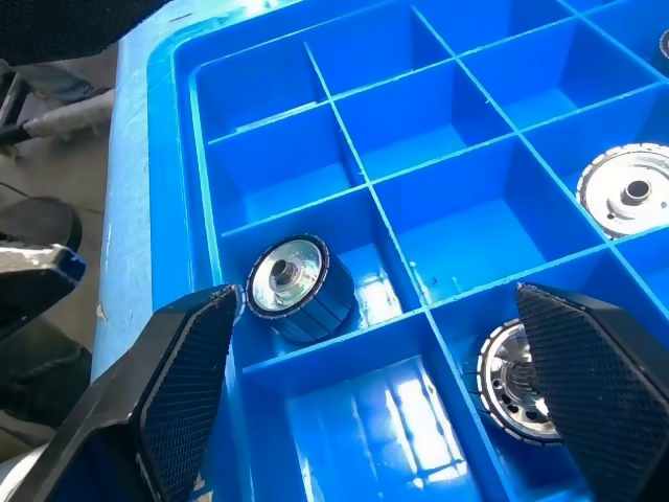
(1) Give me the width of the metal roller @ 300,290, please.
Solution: about 1.5 in
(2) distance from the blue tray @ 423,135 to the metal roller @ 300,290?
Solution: about 4.2 in
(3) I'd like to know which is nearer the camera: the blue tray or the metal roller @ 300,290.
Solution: the metal roller
